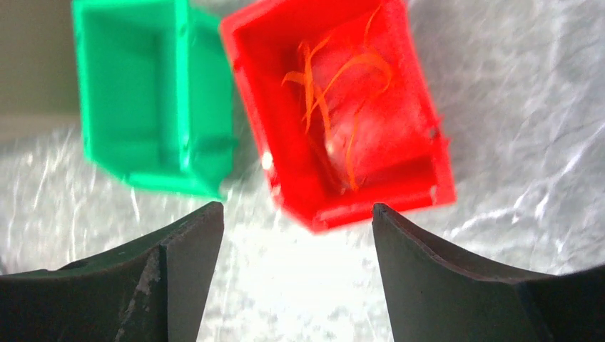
Is the red plastic bin at 368,162 sitting left or right of the fingertips?
=> right
How far must I push the gripper forward so the fingertips line up with the red plastic bin at 368,162 (inches)? Digits only.
=> 4.0
Is the green bin at 154,70 right of the gripper or left of it?
=> left
